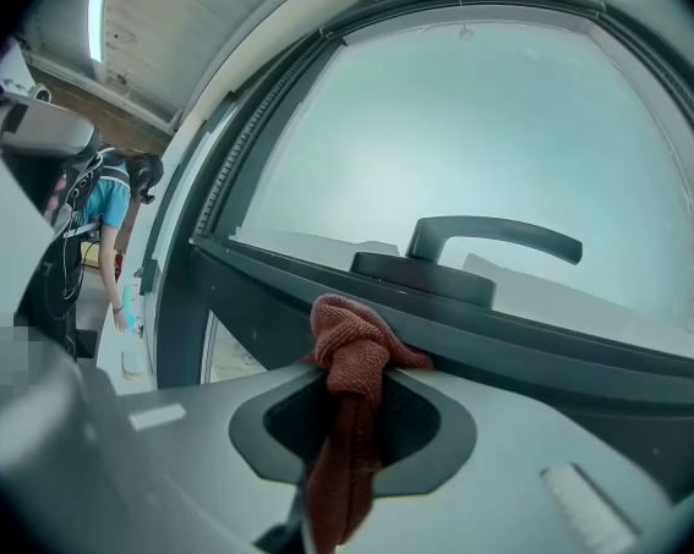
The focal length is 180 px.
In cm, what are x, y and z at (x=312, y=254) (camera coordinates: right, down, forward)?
(-4.5, -2.9, 24.0)

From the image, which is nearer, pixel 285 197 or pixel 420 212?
pixel 420 212

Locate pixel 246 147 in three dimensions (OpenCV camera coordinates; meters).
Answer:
(-0.223, -0.279, 0.327)

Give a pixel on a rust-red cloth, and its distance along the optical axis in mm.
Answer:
(349, 345), 86 mm

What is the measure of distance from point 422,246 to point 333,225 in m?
0.130

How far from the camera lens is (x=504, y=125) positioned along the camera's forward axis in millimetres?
135

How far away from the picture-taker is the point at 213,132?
4.035 ft

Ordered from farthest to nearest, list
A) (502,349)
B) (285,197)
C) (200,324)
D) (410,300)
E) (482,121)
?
1. (200,324)
2. (285,197)
3. (482,121)
4. (410,300)
5. (502,349)

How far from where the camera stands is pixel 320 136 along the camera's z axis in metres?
0.296

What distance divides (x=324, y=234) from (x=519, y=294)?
0.222 m

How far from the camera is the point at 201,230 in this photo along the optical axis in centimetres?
31.3

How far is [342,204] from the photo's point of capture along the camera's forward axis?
0.232 m

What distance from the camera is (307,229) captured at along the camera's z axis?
10.11 inches

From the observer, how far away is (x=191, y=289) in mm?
319

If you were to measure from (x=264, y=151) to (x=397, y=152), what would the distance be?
321 millimetres

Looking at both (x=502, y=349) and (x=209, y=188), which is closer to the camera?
(x=502, y=349)

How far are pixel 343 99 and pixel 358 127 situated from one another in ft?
0.442

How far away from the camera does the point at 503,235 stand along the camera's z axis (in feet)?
0.333
